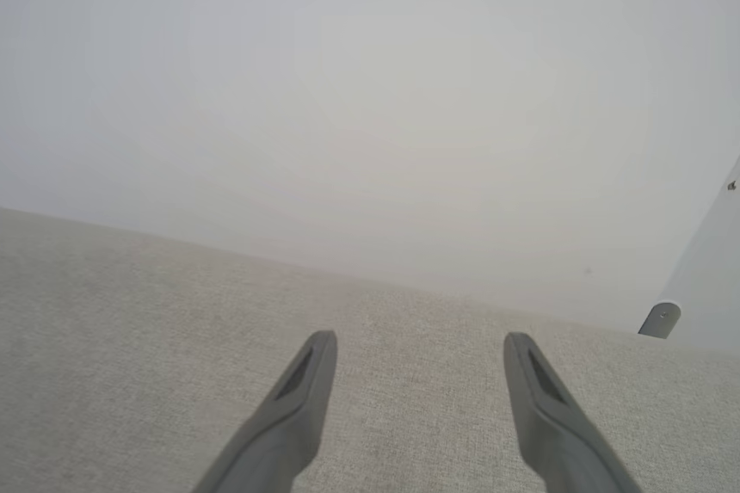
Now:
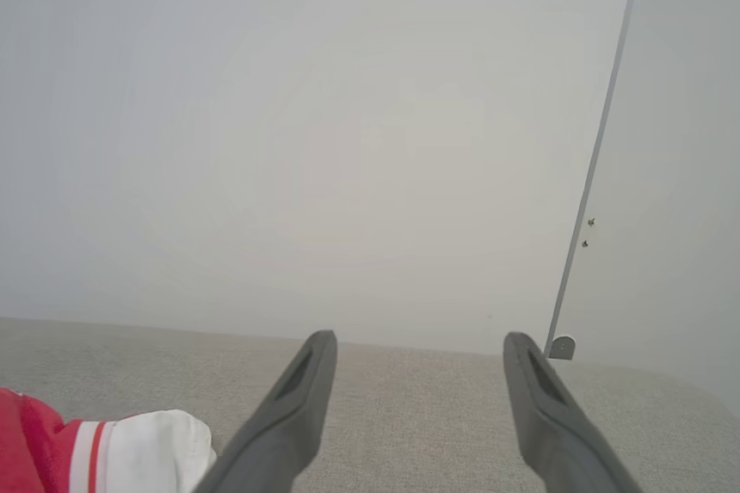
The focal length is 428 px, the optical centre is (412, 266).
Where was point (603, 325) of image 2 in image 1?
[723, 295]
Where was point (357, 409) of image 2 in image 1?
[415, 402]
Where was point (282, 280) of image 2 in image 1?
[323, 193]
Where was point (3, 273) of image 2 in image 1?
[2, 152]
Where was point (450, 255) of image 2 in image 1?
[546, 182]
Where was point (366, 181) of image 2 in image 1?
[447, 63]
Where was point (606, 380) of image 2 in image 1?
out of view
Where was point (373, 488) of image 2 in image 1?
out of view
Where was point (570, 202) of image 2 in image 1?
[737, 124]
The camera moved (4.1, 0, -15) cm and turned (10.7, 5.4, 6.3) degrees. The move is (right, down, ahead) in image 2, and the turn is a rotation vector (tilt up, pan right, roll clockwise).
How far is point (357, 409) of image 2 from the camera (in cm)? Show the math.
Match in image 1: (415, 402)
Lens distortion: small
Corrected for the turn = (415, 402) rotated by (-10.7, -5.4, -6.3) degrees = (394, 498)
Disparity in y = 498 - 409 = 89 px
Pixels from centre = 498 - 266 = 232 px
Depth = (focal length * move down - pixels from centre * move ahead) / disparity = (428 * 0 - 232 * (-15)) / 89 = (0 - (-3480)) / 89 = 3480 / 89 = 39.1 cm
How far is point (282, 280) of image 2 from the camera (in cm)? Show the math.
Match in image 1: (323, 193)
Lens distortion: small
Corrected for the turn = (323, 193) rotated by (-10.7, -5.4, -6.3) degrees = (278, 285)
Disparity in y = 285 - 280 = 5 px, too small to triangulate
Depth ~ 67.9 cm
